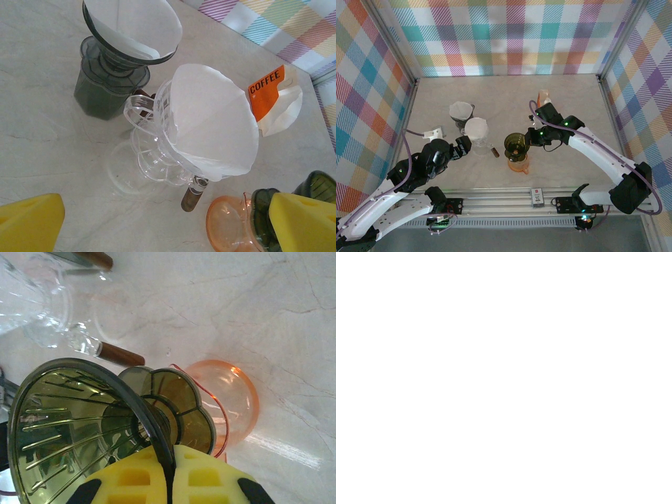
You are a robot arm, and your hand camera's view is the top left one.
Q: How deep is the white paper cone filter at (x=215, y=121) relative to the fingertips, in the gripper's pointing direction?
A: 11.4cm.
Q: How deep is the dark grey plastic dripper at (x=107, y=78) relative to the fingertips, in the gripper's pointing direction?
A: 19.3cm.
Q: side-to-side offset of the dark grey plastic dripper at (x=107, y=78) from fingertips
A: 7.3cm left.
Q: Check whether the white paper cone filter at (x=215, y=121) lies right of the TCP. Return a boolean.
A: True
